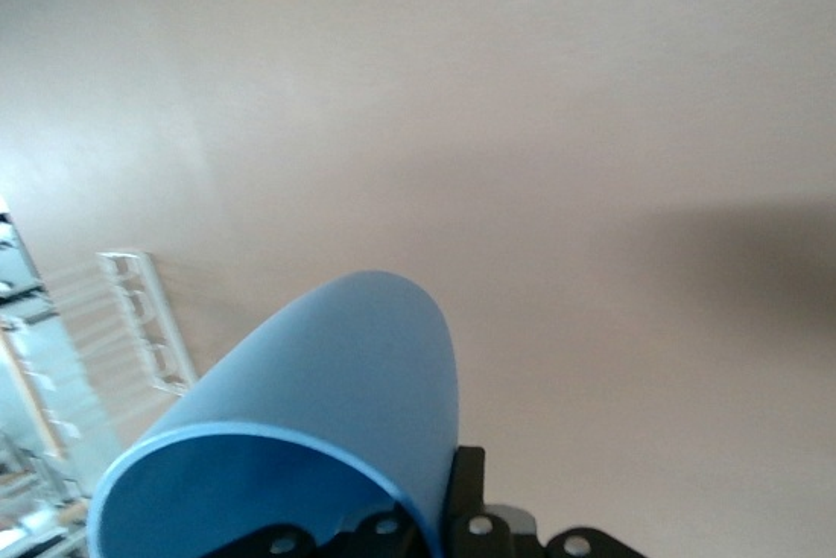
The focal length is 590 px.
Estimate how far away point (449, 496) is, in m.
0.132
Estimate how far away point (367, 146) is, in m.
0.475
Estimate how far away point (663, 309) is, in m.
0.367
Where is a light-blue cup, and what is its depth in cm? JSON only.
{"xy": [323, 424], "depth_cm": 11.1}
